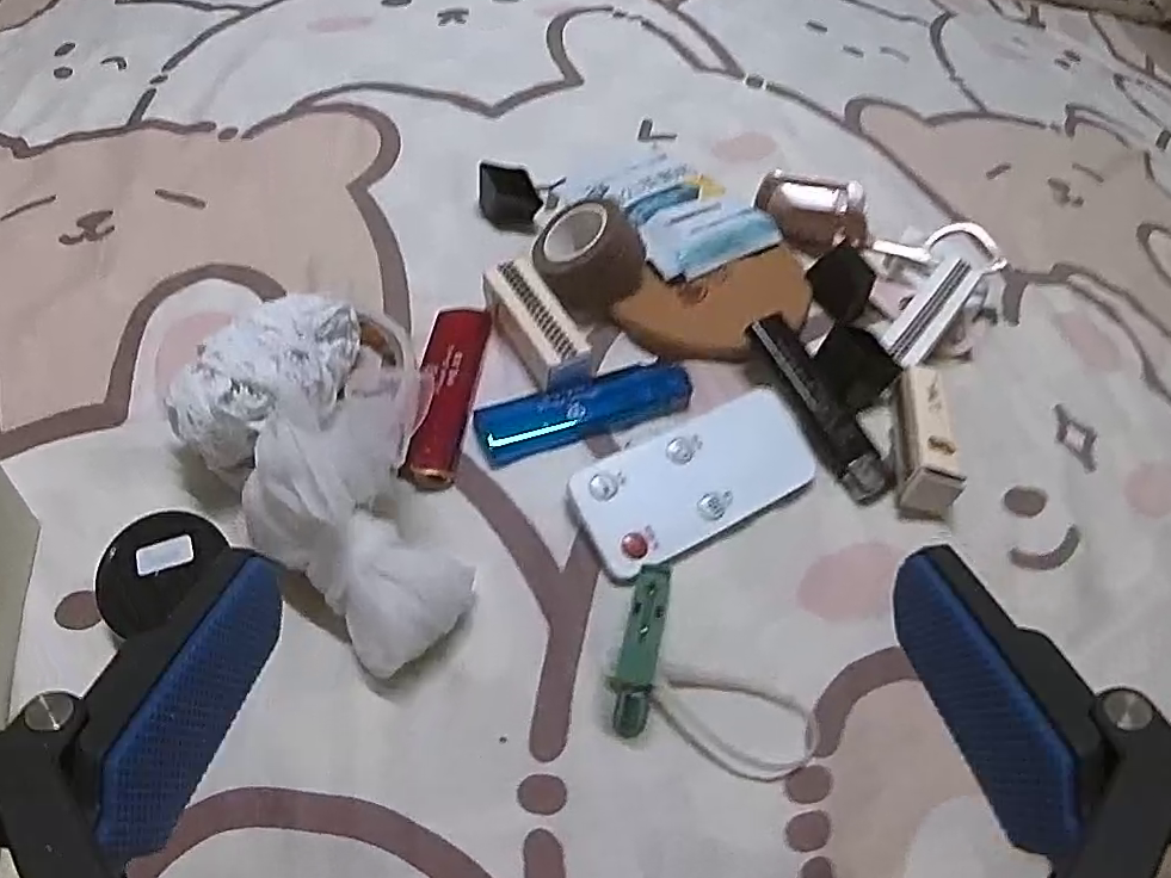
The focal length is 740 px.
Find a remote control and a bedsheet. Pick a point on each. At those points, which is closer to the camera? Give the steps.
Remote control: pixel (651, 504), depth ≈ 23.4 cm
Bedsheet: pixel (432, 870), depth ≈ 15.4 cm
Comparison: 15.4 < 23.4
Answer: bedsheet
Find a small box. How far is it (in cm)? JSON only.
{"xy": [923, 422], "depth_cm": 24.7}
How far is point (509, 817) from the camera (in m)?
0.168
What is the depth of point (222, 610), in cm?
9.0
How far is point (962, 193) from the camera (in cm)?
40.7
